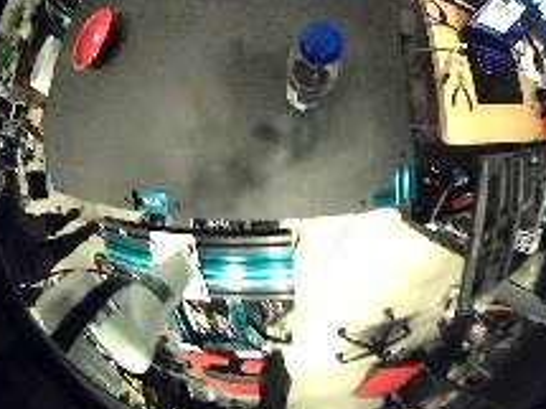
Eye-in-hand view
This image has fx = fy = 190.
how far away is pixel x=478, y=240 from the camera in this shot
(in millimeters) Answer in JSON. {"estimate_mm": 336}
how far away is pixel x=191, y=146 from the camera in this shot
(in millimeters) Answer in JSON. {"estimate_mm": 358}
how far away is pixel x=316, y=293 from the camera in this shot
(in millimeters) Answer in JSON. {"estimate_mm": 1510}
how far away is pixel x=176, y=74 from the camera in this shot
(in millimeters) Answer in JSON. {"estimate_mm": 328}
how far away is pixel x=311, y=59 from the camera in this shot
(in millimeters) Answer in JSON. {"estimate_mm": 138}
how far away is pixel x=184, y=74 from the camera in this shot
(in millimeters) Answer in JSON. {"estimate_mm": 327}
